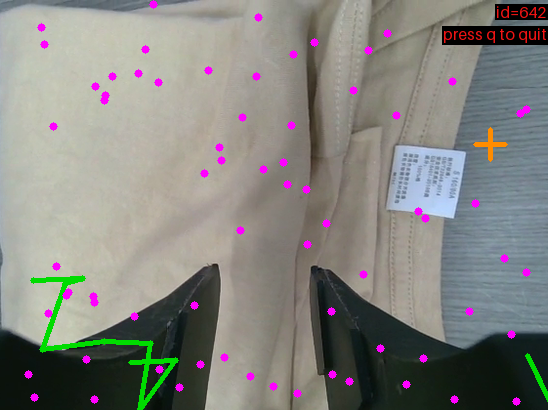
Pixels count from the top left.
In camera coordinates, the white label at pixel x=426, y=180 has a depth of 17.8cm.
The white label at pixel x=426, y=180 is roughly 3.2cm across.
